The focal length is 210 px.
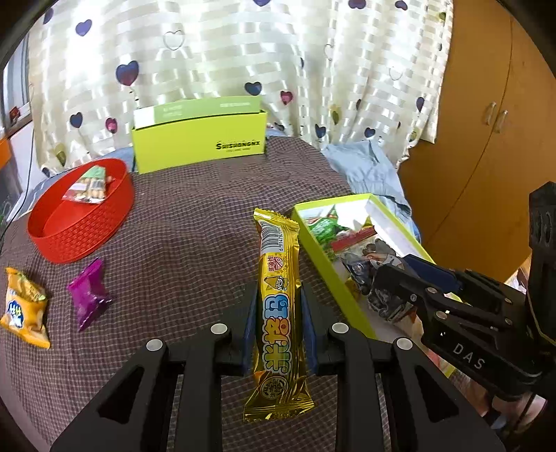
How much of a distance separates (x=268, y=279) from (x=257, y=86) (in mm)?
532

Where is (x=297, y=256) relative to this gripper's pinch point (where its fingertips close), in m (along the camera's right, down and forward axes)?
(0.013, -0.020, 0.000)

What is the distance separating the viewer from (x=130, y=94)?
341 mm

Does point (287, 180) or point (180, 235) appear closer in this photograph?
point (180, 235)

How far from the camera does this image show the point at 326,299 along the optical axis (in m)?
0.223

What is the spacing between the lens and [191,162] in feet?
1.247

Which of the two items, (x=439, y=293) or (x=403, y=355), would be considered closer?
(x=403, y=355)

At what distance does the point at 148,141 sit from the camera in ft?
1.011

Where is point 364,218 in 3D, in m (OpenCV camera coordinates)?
(0.143, -0.024, 0.325)

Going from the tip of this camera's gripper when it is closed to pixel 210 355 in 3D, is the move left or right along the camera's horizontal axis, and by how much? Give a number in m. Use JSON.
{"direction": "left", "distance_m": 0.023}

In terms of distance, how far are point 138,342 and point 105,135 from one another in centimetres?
53.8

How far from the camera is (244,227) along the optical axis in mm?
279

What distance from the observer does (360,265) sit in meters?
0.166

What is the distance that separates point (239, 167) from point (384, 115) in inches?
23.29

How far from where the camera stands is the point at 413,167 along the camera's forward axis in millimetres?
772

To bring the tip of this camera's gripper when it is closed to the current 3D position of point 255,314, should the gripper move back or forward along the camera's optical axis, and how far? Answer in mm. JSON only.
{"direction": "back", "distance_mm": 28}

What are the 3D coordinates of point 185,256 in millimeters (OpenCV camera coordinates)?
(-109, 28, 237)

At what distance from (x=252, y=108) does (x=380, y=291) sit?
0.376 m

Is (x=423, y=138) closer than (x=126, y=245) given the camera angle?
No

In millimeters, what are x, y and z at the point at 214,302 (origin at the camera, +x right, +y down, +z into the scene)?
(-64, 71, 204)

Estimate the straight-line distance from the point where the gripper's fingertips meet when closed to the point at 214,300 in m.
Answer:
0.104

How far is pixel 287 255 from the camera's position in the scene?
126mm

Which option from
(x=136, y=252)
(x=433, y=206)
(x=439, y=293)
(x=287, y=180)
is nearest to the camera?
(x=439, y=293)

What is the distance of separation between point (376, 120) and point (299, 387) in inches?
31.78

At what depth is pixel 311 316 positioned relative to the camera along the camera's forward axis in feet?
0.281

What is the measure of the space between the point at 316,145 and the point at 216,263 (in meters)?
0.570

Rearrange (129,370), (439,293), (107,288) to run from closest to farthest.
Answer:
1. (129,370)
2. (439,293)
3. (107,288)
